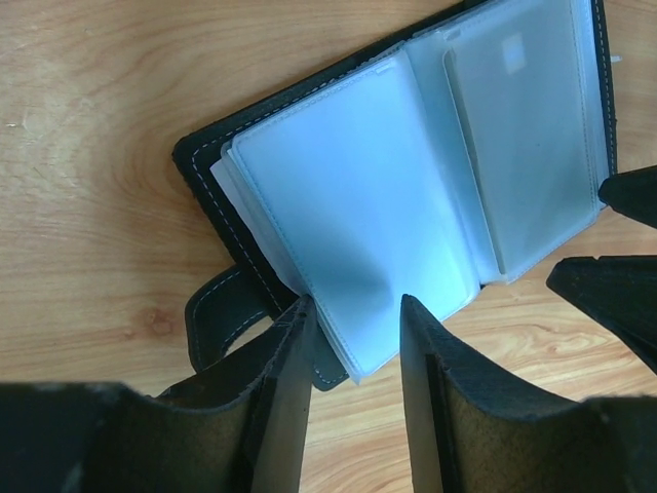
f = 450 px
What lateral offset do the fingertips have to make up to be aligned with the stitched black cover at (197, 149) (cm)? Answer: left: 4cm
